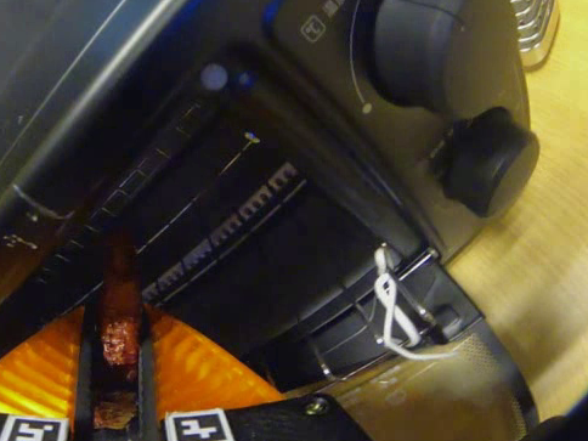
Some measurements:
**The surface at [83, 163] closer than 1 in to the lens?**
No

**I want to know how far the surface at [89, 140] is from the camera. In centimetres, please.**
5.5 cm

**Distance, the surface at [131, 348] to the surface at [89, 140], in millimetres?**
79 mm

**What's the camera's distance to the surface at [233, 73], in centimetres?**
6.4 cm

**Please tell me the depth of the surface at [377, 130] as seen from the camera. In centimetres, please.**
9.1 cm

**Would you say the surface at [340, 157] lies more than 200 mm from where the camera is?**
No

